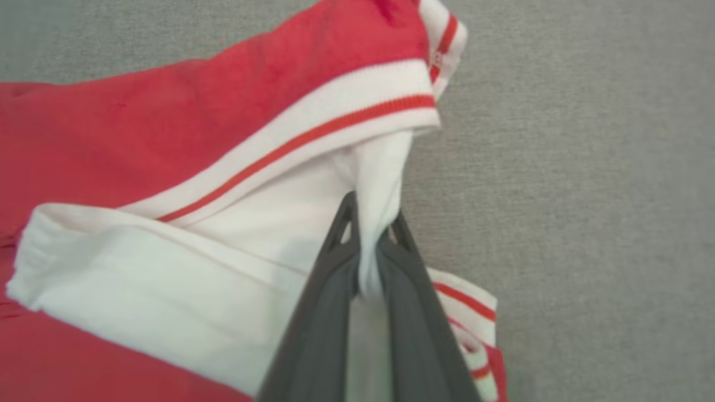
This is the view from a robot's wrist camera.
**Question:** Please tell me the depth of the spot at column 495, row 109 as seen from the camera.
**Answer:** 16.5 centimeters

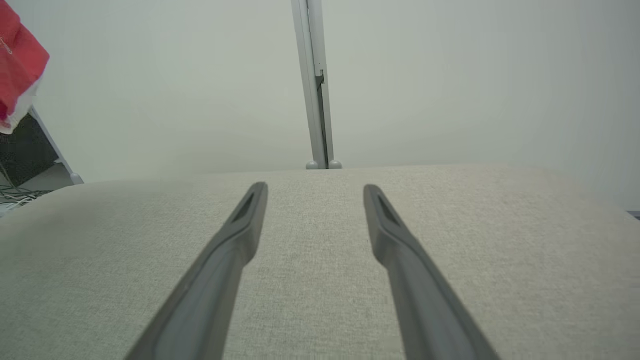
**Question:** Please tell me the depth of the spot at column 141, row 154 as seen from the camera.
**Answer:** 82.3 centimeters

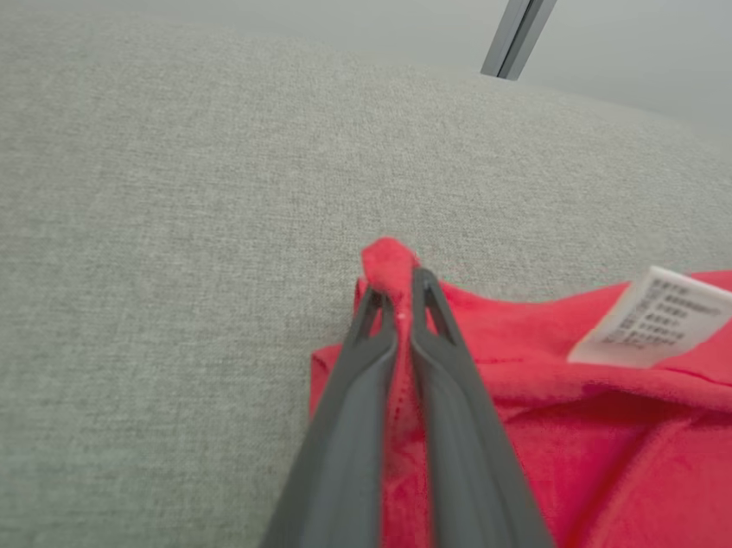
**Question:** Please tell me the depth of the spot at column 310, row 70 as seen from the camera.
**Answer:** 26.4 centimeters

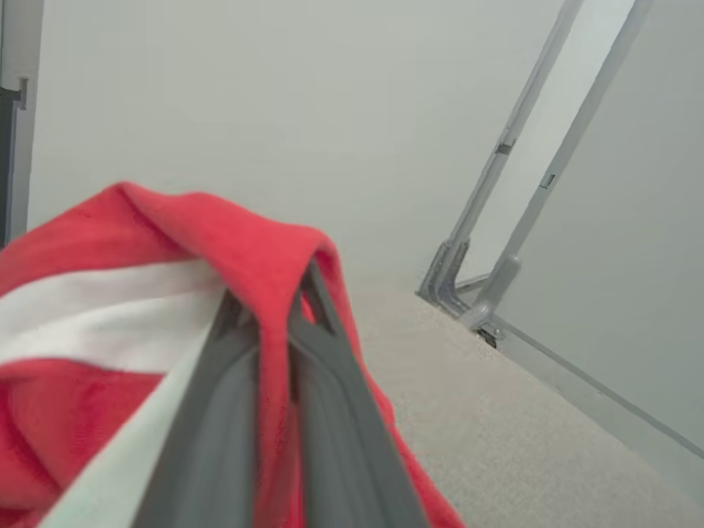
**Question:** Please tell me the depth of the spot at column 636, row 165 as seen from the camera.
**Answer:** 113.1 centimeters

